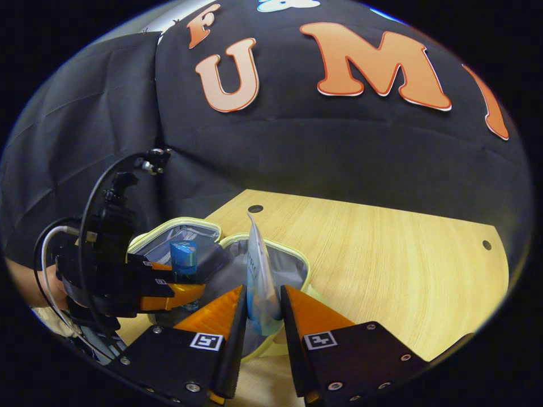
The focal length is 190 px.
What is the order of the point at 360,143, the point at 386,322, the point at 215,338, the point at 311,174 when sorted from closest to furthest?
the point at 215,338, the point at 386,322, the point at 360,143, the point at 311,174

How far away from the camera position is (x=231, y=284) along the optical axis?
32.0cm

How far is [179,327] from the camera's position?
6.8cm

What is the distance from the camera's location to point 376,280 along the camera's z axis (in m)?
0.293

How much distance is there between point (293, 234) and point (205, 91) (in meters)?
0.622

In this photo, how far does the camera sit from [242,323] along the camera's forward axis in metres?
0.089

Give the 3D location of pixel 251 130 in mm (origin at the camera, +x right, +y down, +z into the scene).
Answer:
(-59, -262, 527)

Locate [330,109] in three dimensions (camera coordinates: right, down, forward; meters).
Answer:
(0.152, -0.268, 0.385)

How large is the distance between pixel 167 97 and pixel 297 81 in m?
0.576

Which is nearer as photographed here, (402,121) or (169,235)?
(402,121)

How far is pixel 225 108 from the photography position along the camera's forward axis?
0.512m

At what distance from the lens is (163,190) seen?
80.6 cm

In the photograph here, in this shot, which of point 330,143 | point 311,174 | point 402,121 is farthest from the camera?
point 311,174

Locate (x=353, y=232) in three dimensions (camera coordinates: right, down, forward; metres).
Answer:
(0.216, 0.084, 0.435)

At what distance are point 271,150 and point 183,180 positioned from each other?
1.561 ft

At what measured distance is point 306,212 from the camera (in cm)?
54.7

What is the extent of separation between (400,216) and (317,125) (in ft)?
1.286

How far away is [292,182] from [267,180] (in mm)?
91

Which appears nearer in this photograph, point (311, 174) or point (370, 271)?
point (370, 271)

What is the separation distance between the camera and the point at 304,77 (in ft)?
1.150

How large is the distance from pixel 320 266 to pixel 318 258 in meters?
0.026

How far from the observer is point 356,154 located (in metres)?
0.431

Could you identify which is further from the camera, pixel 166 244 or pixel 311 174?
pixel 311 174
